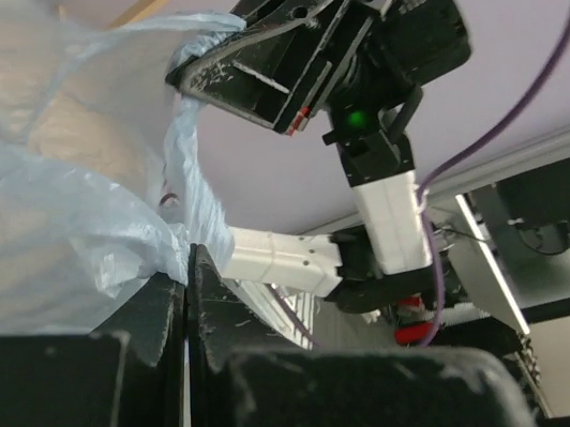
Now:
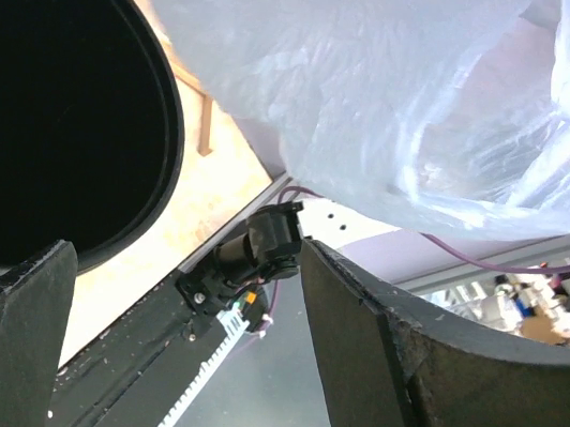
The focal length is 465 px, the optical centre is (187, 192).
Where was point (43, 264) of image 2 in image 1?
on the gripper
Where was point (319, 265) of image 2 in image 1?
on the gripper
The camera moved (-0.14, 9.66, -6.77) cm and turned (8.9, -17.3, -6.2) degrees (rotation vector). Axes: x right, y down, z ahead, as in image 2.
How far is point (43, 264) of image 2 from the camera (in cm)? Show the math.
In image 1: it moves with the camera, so can't triangulate
Estimated depth ≈ 12.1 cm
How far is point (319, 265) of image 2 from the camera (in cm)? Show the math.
In image 1: it moves with the camera, so can't triangulate
Estimated depth ≈ 12.8 cm
